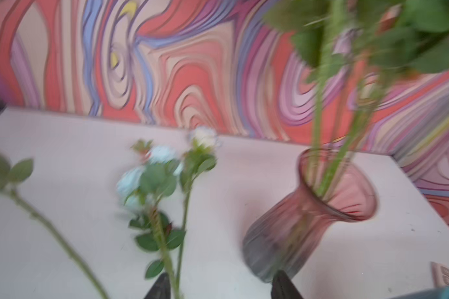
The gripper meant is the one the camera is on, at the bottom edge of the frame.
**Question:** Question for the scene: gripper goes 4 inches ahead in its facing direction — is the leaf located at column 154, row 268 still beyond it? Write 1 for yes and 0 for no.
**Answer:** 1

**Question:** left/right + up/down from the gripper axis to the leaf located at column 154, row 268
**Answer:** Left 103 millimeters / down 208 millimeters.

